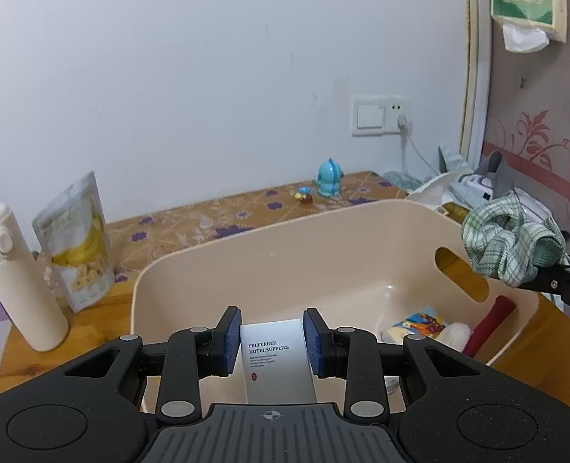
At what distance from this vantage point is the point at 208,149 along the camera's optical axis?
57.9cm

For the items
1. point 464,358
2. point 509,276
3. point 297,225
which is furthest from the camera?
point 297,225

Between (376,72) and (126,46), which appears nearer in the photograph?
(126,46)

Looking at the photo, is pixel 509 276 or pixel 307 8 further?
pixel 307 8

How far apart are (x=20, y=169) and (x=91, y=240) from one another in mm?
278

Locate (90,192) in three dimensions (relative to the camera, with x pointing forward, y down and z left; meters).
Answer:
(0.363, -0.052, 0.254)

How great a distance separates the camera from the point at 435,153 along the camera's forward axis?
807 millimetres

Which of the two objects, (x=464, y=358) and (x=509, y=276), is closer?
(x=464, y=358)

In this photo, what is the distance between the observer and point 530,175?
25.49 inches

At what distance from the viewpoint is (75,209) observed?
1.096ft

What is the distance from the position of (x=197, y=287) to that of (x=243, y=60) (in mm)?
429

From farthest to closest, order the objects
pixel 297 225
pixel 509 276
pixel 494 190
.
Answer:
pixel 494 190, pixel 297 225, pixel 509 276

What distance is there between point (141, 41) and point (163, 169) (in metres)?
0.243

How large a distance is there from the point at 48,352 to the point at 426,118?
2.973 feet

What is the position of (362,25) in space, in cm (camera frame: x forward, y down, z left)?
(56.1, -43.1, -16.6)

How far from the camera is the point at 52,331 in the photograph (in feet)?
0.983

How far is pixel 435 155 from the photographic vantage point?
0.812m

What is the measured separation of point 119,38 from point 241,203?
1.266ft

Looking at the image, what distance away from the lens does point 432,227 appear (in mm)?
322

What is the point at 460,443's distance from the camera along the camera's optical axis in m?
0.045

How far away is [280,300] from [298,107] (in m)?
0.417

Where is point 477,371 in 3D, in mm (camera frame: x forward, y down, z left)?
(68, 37, -52)

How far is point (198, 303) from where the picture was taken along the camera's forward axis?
0.296 m
